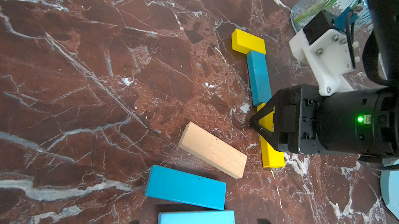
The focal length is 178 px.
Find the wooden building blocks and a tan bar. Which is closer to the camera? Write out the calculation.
Wooden building blocks: at (185, 187), depth ≈ 19.2 cm
Tan bar: at (212, 149), depth ≈ 21.9 cm
Compare the depths: 19.2 < 21.9
Answer: wooden building blocks
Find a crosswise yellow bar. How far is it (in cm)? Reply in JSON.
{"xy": [248, 41], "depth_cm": 30.0}
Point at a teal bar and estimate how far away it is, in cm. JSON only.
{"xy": [259, 78], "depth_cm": 28.8}
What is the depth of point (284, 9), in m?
0.409
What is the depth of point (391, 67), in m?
0.113
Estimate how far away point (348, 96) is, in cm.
16.6
